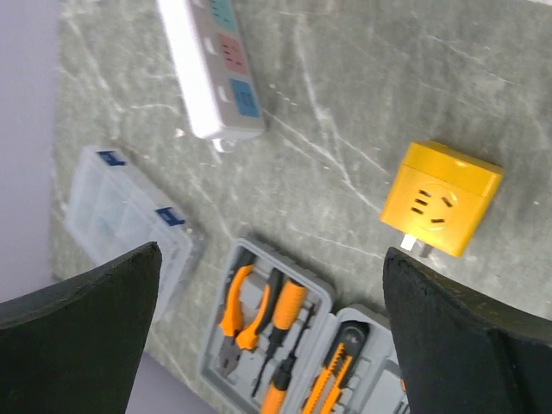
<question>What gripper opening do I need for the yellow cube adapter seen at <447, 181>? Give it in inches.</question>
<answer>2.3 in.</answer>
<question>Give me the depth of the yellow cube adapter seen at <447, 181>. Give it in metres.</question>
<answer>0.234 m.</answer>
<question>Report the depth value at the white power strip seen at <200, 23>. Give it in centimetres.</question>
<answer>30.7 cm.</answer>
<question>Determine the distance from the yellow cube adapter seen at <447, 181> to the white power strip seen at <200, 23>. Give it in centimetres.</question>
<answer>23.2 cm.</answer>
